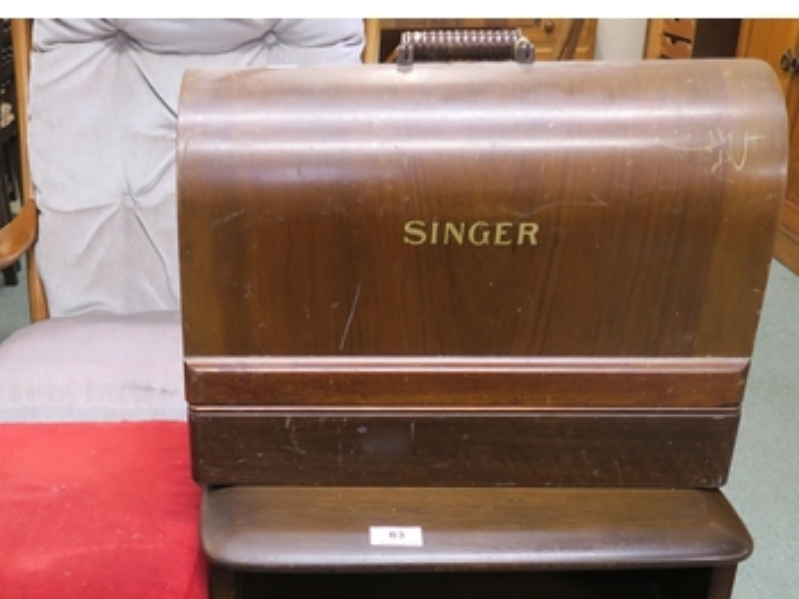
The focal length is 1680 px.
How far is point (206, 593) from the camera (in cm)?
145.0
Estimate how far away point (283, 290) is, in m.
1.32
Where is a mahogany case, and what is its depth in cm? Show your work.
Position in the image: (474, 269)
Opposite edges: (183, 292), (770, 247)
Size in pixels = √((770 - 183)² + (292 - 247)²) = 589 px
Actual size ≈ 45.9 cm
Depth = focal length · actual size / size in pixels = 1680 · 45.9 / 589 = 130.9 cm
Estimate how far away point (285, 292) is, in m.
1.32
